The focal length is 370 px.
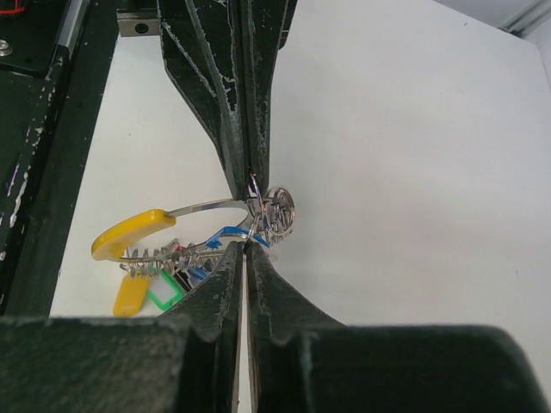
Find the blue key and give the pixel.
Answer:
(229, 231)

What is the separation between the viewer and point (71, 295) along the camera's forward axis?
10.99 inches

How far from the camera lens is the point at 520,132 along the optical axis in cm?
60.1

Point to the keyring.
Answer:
(139, 231)

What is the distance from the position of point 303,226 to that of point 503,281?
279mm

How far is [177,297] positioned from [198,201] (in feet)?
0.298

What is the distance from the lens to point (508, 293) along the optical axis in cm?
47.5

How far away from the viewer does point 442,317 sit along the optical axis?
1.381ft

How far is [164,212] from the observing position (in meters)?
0.165

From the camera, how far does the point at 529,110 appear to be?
632 mm

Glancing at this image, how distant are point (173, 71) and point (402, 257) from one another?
0.343 meters

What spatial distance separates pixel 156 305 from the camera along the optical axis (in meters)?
0.302

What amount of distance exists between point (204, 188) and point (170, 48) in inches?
8.01

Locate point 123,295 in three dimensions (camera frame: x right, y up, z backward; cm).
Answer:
(-12.2, -7.1, -28.8)

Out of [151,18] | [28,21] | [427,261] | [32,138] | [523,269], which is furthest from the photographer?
[523,269]

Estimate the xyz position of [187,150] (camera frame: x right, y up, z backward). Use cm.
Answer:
(-8.8, 5.6, -36.1)

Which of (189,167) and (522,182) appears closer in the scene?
(189,167)

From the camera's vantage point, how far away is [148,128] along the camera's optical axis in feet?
1.151

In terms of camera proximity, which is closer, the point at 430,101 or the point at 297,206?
the point at 297,206
